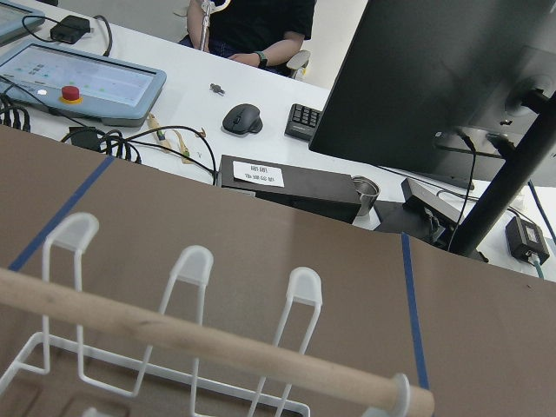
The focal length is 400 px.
Input: What's the distance to the point at (x=85, y=169) from the camera position (mm)?
Output: approximately 486 mm
Input: What distance separates the point at (x=314, y=109) from the camera (mm)?
Output: approximately 1015 mm
Input: Please tell me the depth of the point at (x=522, y=315) as seen from the camera. Measure in mm.
Output: approximately 494 mm
Input: Please compare the point at (x=544, y=252) and the point at (x=367, y=68) and say which is nearer to the camera.
Output: the point at (x=367, y=68)
